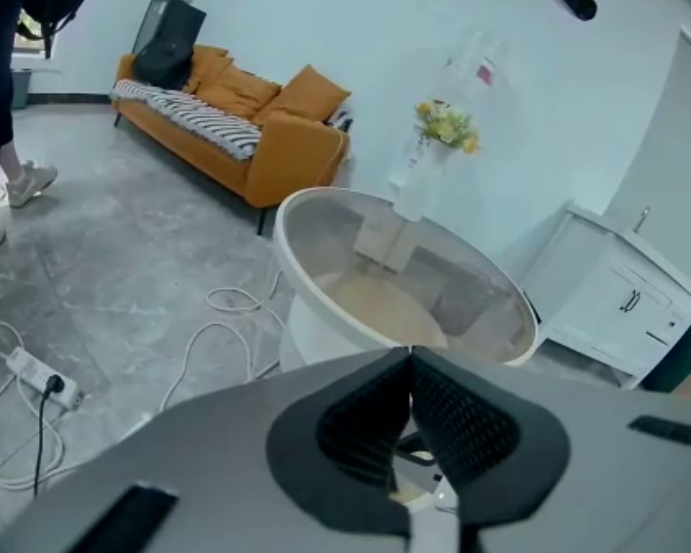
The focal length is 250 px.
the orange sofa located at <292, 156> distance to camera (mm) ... 1006
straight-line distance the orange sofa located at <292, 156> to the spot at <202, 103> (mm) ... 853
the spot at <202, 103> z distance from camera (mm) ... 1231
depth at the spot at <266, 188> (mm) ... 1016
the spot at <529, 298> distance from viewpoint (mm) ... 1206
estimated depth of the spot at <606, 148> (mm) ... 764
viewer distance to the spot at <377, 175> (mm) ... 1390
